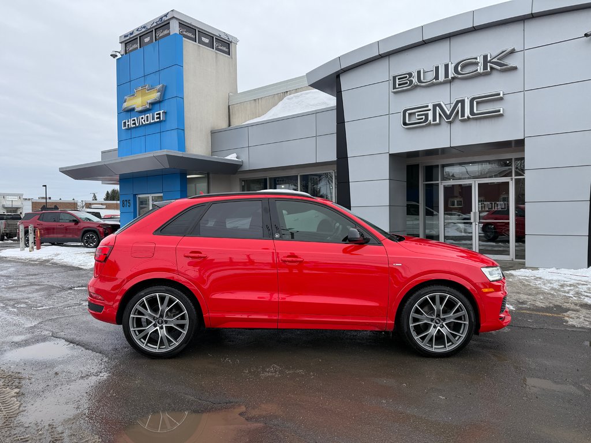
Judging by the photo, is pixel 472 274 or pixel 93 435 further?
pixel 472 274

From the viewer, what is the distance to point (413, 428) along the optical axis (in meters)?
2.98

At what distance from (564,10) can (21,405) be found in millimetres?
11995

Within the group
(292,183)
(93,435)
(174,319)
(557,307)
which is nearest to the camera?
(93,435)

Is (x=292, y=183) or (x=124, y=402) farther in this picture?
(x=292, y=183)

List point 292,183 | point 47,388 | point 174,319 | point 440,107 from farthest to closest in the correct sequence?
point 292,183, point 440,107, point 174,319, point 47,388

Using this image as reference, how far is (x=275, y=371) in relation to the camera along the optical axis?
4059mm

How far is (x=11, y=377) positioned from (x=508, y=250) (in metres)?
11.8

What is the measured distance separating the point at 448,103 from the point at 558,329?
23.4ft

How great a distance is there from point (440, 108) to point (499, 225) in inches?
152

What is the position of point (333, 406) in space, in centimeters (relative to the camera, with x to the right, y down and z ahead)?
(30, 146, 332)

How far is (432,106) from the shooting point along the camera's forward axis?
11.1m

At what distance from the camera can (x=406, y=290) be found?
4.30 m

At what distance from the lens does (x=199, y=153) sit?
58.7 ft

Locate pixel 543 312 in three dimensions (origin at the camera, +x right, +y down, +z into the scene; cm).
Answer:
(363, 134, 616)

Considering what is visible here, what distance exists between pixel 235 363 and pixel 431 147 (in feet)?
29.1

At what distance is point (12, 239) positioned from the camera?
91.1ft

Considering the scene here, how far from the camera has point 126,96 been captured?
19.4 m

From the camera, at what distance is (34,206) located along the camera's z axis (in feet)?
257

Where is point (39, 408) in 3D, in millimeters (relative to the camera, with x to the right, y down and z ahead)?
(-1999, 1463, 3285)

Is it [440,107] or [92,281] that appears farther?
[440,107]

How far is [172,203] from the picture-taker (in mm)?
4699

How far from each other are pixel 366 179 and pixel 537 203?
448 cm
